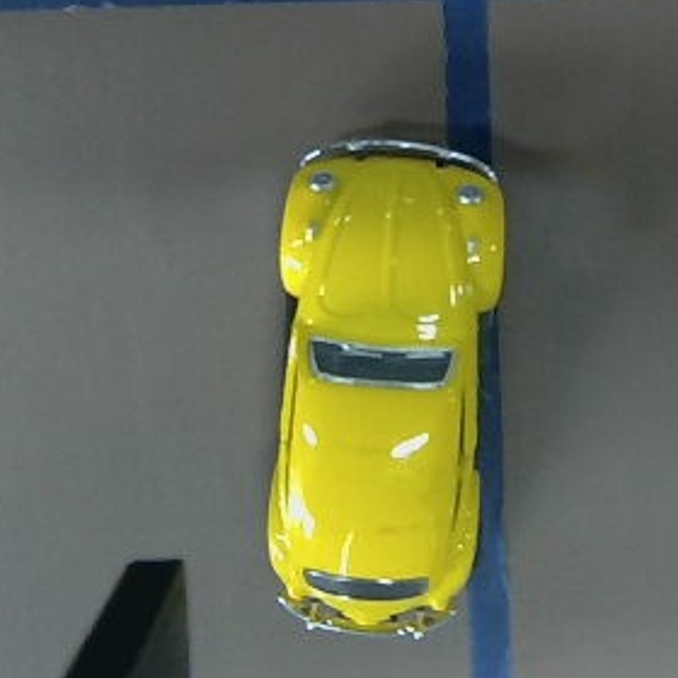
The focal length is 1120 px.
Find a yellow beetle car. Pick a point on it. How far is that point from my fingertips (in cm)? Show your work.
Where the fingertips would meet: at (522, 586), depth: about 16.0 cm
Yellow beetle car: at (383, 410), depth: about 22.4 cm
Forward = object depth - fingertip depth = 22.4 - 16.0 = 6.4 cm
Right of the fingertips: about -2.3 cm
Down from the fingertips: about -1.2 cm
Distance = sqrt(forward^2 + right^2 + down^2) = sqrt(6.4^2 + (-2.3)^2 + (-1.2)^2) = 6.9 cm
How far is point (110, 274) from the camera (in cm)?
25.7
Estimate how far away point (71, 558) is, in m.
0.27
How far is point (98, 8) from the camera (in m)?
0.24
